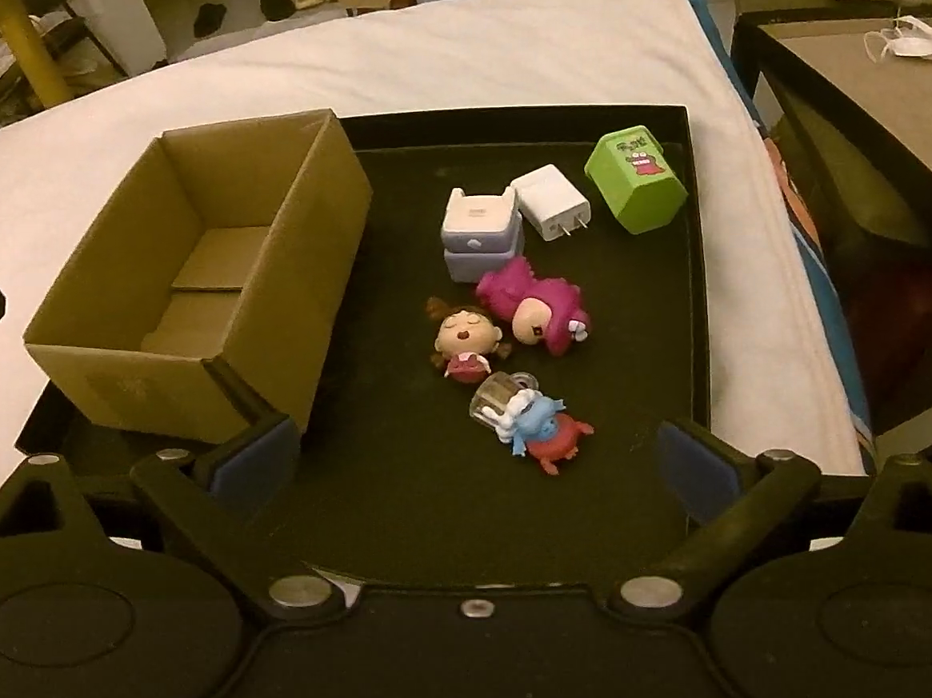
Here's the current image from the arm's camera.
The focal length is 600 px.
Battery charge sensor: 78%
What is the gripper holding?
Nothing, it's open and empty.
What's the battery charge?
The battery charge is 78%.
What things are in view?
There is an open cardboard box, a white plug charger, a green container, a lilac and white container, three small toy figures and a small clear mug on a black tray.
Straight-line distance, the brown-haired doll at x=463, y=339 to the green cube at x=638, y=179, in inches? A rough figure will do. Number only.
6
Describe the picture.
An open gripper faces a black tray holding a cardboard box, some small toy figures, a charger and a few small containers, all on a pale cloth.
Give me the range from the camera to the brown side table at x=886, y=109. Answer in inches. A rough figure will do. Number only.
18
